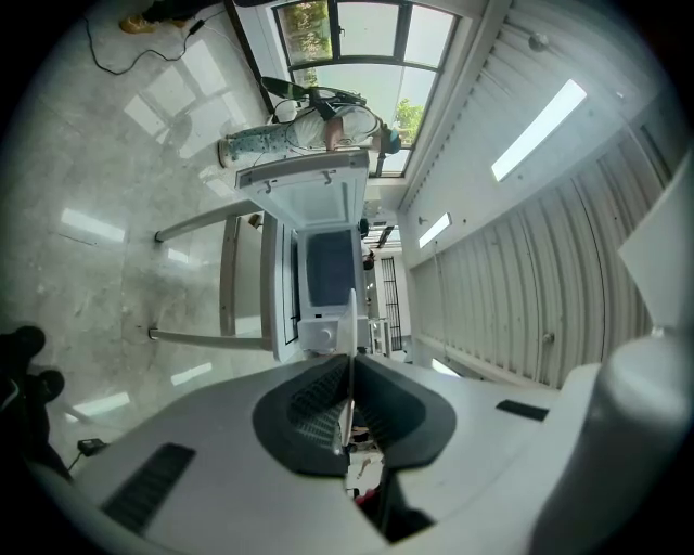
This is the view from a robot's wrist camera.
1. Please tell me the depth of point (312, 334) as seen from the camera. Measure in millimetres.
397
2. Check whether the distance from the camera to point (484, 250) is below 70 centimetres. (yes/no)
No
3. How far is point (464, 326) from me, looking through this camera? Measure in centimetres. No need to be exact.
181
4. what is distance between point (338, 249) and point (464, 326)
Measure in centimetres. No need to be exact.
216
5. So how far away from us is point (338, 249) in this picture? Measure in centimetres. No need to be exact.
46
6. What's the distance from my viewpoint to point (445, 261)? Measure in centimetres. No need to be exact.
219
